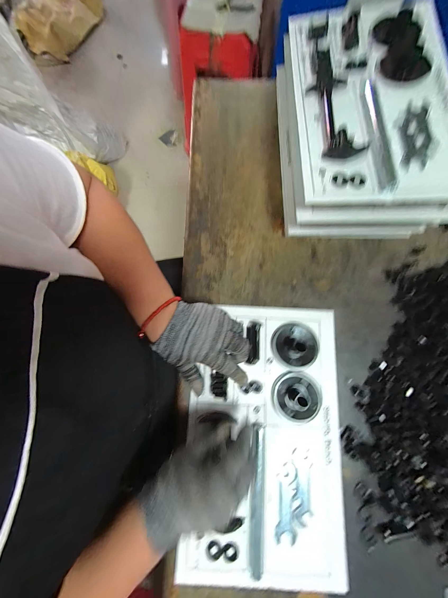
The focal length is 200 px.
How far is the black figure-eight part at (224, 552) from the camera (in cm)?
27.6
